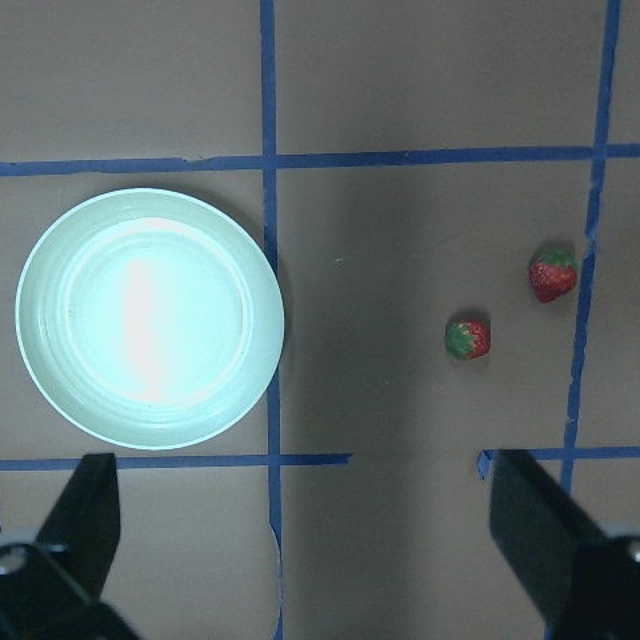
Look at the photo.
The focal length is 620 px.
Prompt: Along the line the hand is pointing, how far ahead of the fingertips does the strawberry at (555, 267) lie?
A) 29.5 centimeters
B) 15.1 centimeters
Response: A)

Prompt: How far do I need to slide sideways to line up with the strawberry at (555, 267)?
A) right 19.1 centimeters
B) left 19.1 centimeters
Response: A)

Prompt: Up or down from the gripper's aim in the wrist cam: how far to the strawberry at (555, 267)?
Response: up 1.5 centimeters

